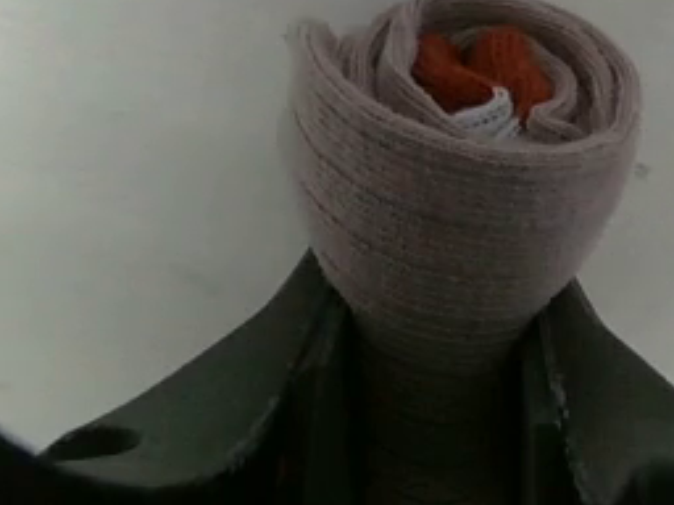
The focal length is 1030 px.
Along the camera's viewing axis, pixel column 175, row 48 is 6.2 inches out.
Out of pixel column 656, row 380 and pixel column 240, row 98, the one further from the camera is pixel column 240, row 98.
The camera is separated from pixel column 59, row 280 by 6.7 inches.
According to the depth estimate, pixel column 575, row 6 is 6.5 inches from the camera.
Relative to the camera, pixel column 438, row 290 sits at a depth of 4.5 inches.
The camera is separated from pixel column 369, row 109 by 4.2 inches.
